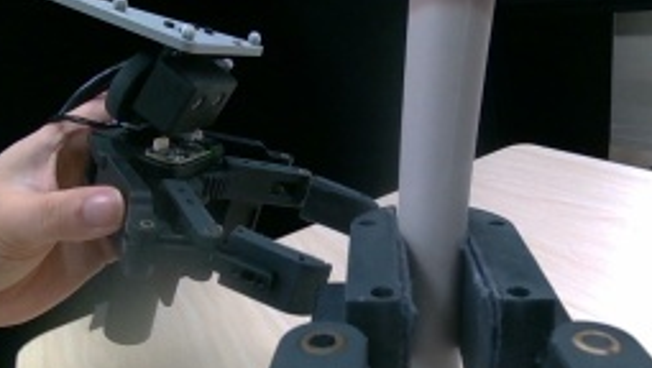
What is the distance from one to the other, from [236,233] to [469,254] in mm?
130

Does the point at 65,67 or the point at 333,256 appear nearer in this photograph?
the point at 333,256

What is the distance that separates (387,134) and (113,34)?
0.702 meters

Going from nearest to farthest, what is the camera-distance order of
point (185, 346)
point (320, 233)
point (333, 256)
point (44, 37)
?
point (185, 346)
point (333, 256)
point (320, 233)
point (44, 37)

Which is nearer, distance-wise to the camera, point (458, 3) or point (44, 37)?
point (458, 3)

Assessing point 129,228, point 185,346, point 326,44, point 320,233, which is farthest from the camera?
point 326,44

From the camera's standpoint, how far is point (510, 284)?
0.078m

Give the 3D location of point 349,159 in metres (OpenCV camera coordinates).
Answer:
(0.064, -0.062, 1.474)

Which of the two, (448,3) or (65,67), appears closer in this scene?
(448,3)

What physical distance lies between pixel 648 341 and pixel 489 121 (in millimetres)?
1305

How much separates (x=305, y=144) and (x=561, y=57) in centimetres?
65.8

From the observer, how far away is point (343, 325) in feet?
0.243

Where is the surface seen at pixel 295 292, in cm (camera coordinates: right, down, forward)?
(-1.1, 3.9, 20.0)

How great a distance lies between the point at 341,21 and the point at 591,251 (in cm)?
108.1

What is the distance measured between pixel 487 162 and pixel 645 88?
1.105m

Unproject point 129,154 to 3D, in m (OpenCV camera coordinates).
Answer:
(-0.082, -0.012, 0.243)

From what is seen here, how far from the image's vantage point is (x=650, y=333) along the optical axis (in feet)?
1.043

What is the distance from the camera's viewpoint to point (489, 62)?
1.490 meters

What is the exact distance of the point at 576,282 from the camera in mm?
387

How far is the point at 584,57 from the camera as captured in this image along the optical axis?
4.138 feet

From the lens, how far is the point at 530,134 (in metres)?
1.458

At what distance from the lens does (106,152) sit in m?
0.238

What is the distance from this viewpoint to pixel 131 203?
212 millimetres
